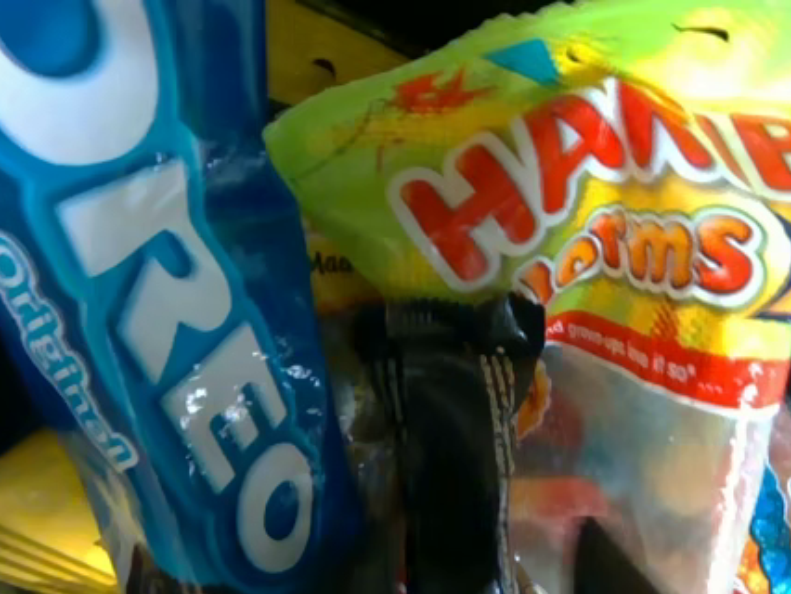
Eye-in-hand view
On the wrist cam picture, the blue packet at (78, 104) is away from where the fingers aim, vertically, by 0.066m up.
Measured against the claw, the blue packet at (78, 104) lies left.
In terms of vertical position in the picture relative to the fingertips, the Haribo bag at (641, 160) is further up.
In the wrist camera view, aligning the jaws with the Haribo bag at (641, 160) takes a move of 0.028m to the right and 0.054m up.
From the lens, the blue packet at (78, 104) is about 0.063m away.
